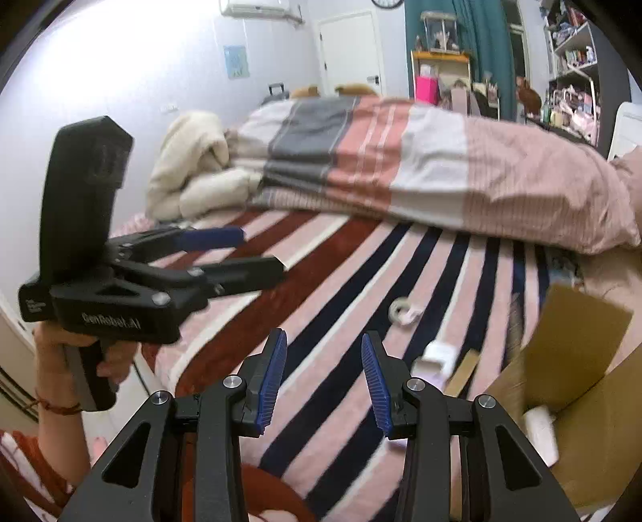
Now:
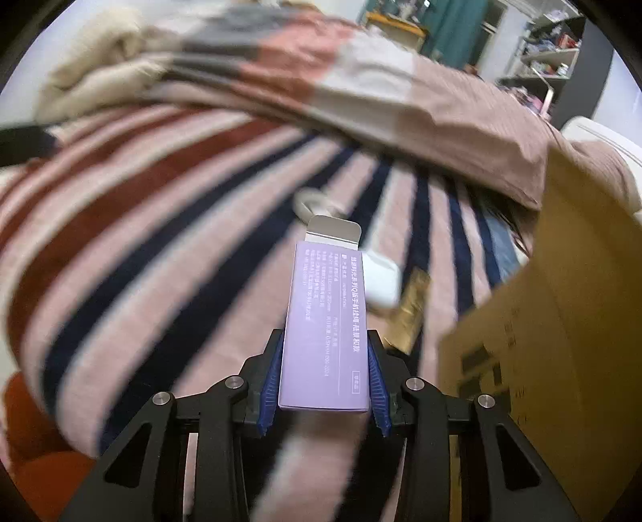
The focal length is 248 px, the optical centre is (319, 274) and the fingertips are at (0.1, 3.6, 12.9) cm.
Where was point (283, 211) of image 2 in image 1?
[383, 318]
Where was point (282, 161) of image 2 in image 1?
[379, 269]
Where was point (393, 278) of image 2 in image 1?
[449, 359]
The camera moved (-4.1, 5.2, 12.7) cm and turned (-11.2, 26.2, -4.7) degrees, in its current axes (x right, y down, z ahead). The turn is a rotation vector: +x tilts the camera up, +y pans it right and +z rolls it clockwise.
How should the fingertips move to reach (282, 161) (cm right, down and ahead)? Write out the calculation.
In image 1: (379, 269)
Lens distortion: too large to triangulate
Depth by eye ≈ 29.2 cm
Right of the camera ≈ -4.7 cm
Down from the camera ≈ -14.4 cm
From the fingertips = (right, down, depth) − fingertips = (-4.7, -14.4, 29.2) − (0.1, 3.6, 12.9) = (-4.8, -18.0, 16.3) cm
Would closing now pinch that exact spot? no
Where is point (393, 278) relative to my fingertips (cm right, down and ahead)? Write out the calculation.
In image 1: (449, 359)
Lens distortion: too large to triangulate
Depth by eye ≈ 19.0 cm
Right of the camera = (x − centre x) × depth / focal length = (393 − 319) × 19.0 / 248 = 5.7 cm
Down from the camera = (y − centre y) × depth / focal length = (278 − 274) × 19.0 / 248 = 0.3 cm
From the fingertips = (right, down, depth) − fingertips = (5.7, 0.3, 19.0) − (0.1, 3.6, 12.9) = (5.6, -3.3, 6.1) cm
Would closing now pinch that exact spot? no
